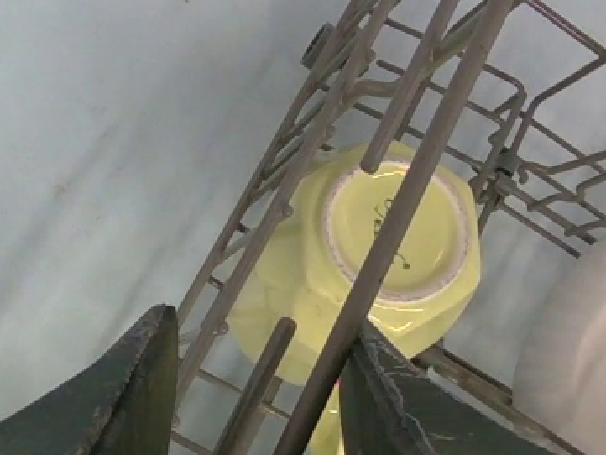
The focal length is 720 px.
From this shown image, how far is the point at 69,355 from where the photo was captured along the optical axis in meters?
0.331

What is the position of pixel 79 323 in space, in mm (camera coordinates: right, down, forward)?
(-106, 45, 336)

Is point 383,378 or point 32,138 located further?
point 32,138

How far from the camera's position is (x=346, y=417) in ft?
0.439

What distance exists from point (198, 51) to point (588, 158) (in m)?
0.242

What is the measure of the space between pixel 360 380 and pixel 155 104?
28.7cm

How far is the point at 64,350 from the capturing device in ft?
1.086

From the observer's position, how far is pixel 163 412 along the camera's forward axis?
0.384ft

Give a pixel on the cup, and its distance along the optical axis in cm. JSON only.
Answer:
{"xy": [428, 247], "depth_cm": 21.7}

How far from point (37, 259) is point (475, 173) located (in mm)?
251

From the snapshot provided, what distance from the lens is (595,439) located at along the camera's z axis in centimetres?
35.4

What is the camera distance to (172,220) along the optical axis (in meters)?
0.363

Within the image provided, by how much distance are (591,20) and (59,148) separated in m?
0.361

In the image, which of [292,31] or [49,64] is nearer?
[49,64]

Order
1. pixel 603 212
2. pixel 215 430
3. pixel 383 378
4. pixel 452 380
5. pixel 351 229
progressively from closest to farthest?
pixel 383 378, pixel 351 229, pixel 215 430, pixel 452 380, pixel 603 212

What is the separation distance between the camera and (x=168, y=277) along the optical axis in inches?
14.01

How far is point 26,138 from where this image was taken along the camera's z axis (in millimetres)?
347

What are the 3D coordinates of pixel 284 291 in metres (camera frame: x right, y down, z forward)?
(-0.006, 0.019, 0.215)
